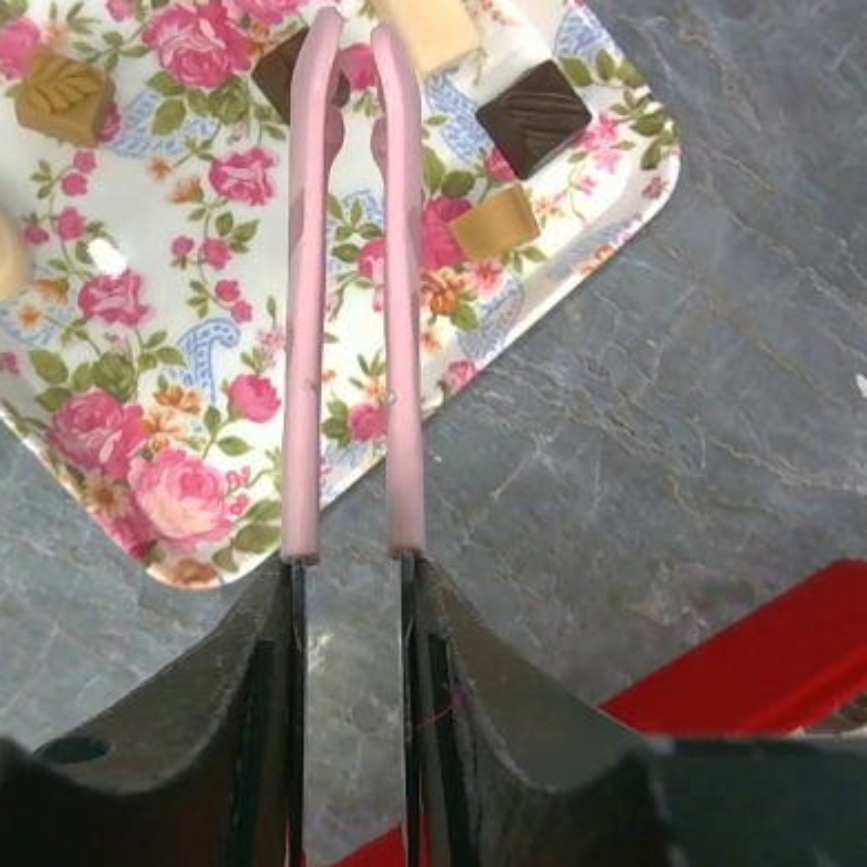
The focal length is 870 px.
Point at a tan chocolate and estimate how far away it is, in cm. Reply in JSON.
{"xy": [67, 94], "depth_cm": 23.7}
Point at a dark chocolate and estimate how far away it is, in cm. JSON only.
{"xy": [539, 114], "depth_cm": 26.0}
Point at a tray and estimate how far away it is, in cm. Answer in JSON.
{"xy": [131, 369], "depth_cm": 25.6}
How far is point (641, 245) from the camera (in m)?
0.287
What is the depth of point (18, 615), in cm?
25.5
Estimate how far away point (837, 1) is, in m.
0.298
